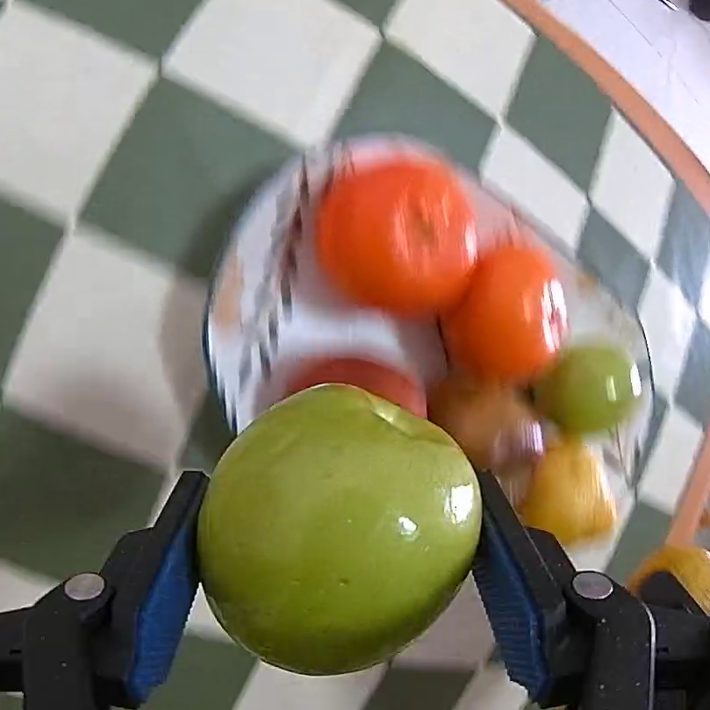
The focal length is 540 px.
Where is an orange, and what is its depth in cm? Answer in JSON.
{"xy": [396, 225], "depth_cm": 18.5}
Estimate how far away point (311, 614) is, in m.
0.082
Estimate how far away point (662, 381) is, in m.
0.347
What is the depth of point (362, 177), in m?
0.191
